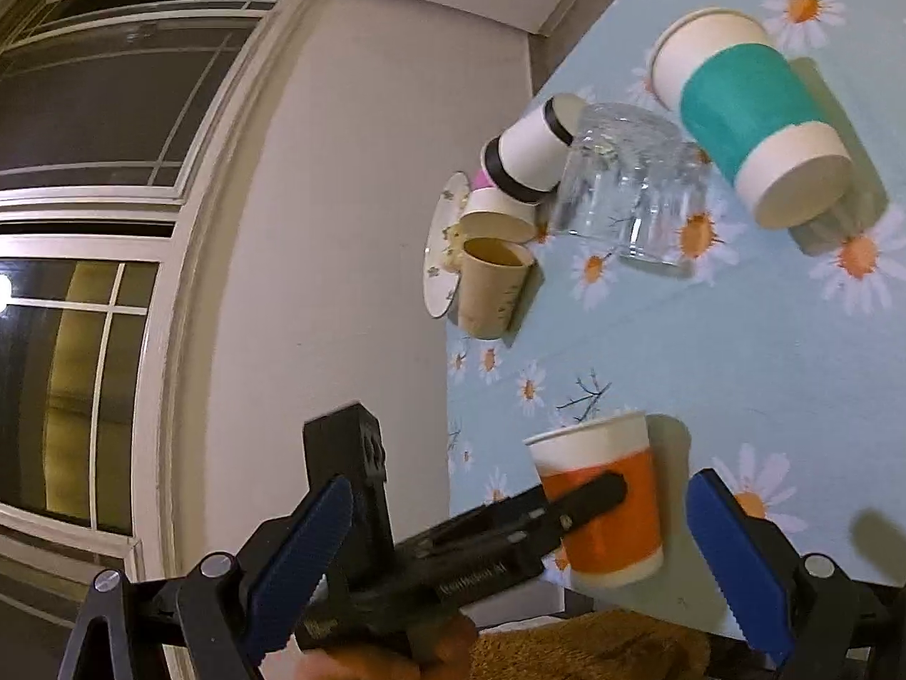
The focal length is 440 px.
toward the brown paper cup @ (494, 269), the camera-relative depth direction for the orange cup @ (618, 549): farther
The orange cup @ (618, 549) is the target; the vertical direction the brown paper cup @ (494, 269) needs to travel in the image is down.
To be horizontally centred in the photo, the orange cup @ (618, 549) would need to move left.
